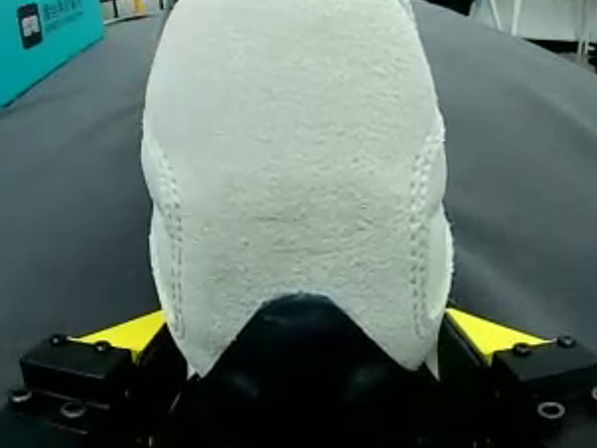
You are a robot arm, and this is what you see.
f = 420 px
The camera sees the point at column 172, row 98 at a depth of 7.1cm.
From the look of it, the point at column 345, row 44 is 6.6cm from the camera.
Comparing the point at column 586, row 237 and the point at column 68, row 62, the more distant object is the point at column 68, row 62.
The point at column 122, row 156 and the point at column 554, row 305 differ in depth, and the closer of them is the point at column 554, row 305.
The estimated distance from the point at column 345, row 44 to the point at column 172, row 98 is 3.2cm.
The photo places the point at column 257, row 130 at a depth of 6.9cm.
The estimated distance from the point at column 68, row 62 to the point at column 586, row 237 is 65.1cm.
